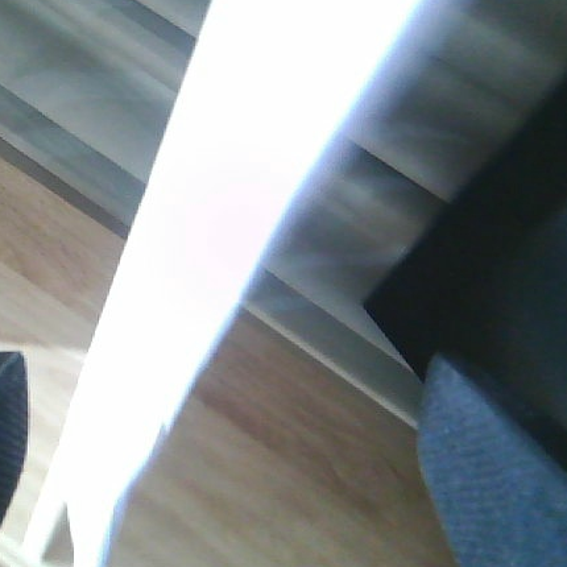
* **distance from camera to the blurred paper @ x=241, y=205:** 4 inches
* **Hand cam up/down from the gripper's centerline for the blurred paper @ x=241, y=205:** Up
